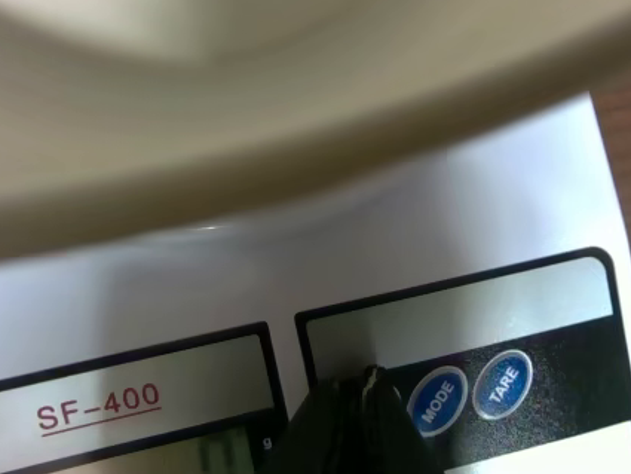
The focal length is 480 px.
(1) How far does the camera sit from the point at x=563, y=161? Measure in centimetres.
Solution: 9.7 cm.
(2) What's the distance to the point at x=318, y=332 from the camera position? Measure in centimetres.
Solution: 9.6 cm.
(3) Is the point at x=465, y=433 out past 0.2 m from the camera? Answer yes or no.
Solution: No.
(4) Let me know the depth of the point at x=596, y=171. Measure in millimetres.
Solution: 97 mm.
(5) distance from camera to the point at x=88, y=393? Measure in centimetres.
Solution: 9.5 cm.
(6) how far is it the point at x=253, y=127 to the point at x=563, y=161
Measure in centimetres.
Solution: 6.4 cm.
